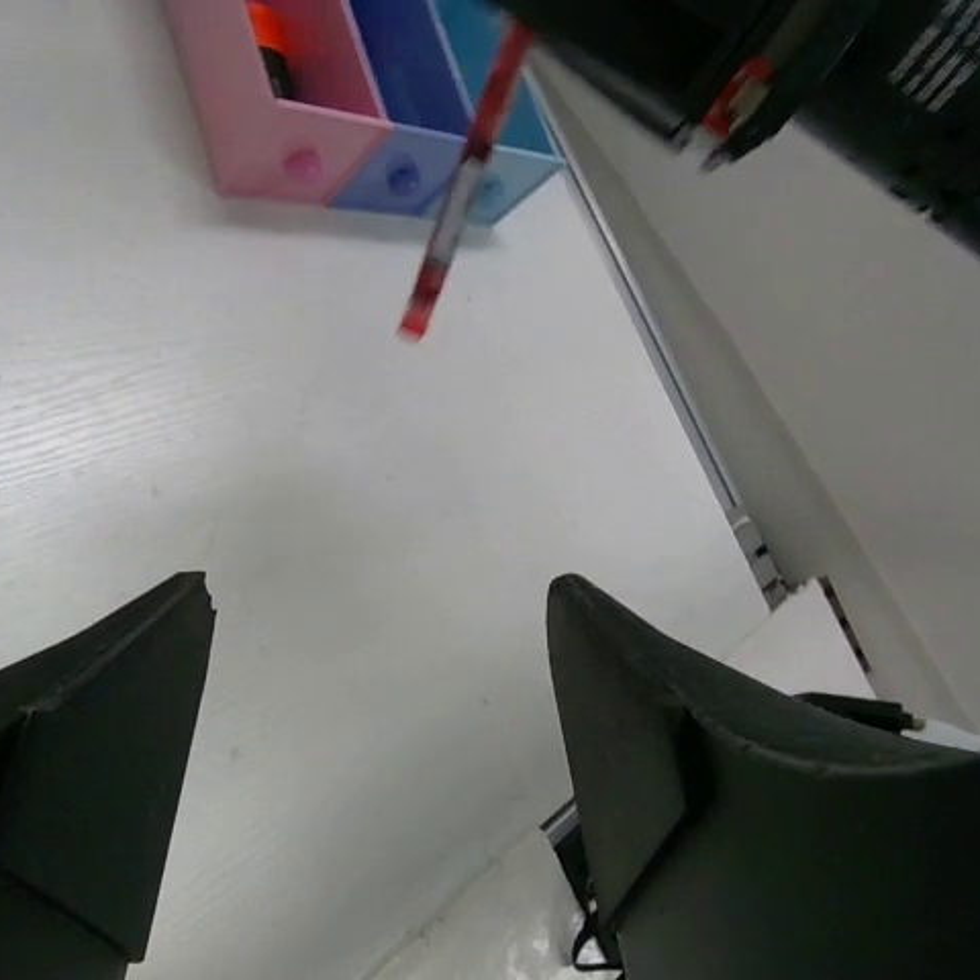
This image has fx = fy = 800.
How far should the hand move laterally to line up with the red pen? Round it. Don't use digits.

Three centimetres to the right

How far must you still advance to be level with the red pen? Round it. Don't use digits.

Seventeen centimetres

